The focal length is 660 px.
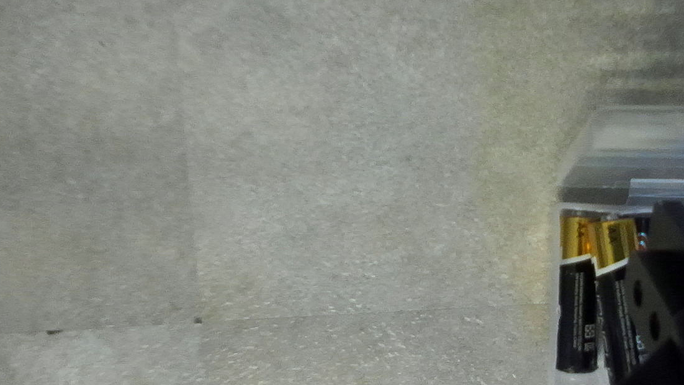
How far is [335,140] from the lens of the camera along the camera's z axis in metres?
0.221

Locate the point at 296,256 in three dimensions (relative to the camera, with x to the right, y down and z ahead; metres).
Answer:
(-0.015, 0.022, 0.225)

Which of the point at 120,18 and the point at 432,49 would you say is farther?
the point at 120,18

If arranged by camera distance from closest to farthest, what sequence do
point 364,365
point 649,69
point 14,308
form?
1. point 649,69
2. point 364,365
3. point 14,308

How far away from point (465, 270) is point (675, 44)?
99 millimetres

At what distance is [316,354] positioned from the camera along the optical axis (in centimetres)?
22.4

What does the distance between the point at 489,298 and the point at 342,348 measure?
0.173 ft

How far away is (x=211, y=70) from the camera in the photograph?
0.230 meters

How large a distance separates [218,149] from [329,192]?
0.041 m

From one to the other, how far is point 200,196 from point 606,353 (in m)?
0.142

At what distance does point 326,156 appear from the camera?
8.73 inches

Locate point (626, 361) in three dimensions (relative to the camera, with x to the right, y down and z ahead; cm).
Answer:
(8.0, 4.8, 17.3)

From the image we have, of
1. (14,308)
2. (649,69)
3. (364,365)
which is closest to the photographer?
(649,69)

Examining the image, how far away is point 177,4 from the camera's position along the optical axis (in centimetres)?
23.1

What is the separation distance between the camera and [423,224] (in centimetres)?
21.5

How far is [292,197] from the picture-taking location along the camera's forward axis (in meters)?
0.225

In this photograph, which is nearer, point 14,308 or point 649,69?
point 649,69

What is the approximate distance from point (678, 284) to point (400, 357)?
0.111 metres

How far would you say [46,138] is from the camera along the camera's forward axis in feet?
0.797

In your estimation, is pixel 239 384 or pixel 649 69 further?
pixel 239 384

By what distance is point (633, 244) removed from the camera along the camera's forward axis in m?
0.175

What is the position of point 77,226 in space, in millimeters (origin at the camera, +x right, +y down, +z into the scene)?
(-90, 12, 241)

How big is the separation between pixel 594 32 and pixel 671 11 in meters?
0.024
